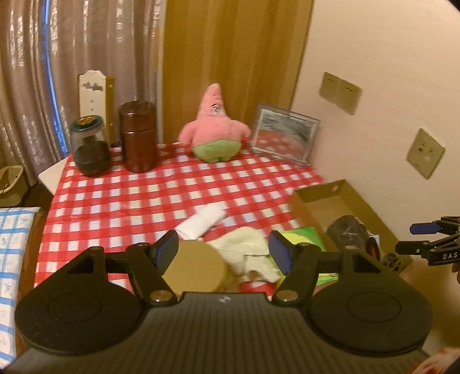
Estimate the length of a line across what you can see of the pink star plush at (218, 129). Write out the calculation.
Physical span ≈ 18.2 cm
Endpoints: (197, 113), (242, 147)
Span in pixels = √((242 - 197)² + (147 - 113)²) = 56 px
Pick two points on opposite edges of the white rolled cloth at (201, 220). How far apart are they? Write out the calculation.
Physical span ≈ 5.5 cm
Endpoints: (195, 212), (209, 230)
Span in pixels = √((209 - 195)² + (230 - 212)²) = 23 px
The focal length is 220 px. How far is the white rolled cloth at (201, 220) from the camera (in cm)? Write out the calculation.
Depth = focal length × physical span / span in pixels = 220 × 5.5 / 23 = 52.6 cm
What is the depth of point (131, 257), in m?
0.082
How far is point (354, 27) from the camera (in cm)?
42.1
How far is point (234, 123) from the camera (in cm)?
66.5
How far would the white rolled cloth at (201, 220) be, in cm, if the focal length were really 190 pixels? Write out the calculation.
Depth = focal length × physical span / span in pixels = 190 × 5.5 / 23 = 45.4 cm
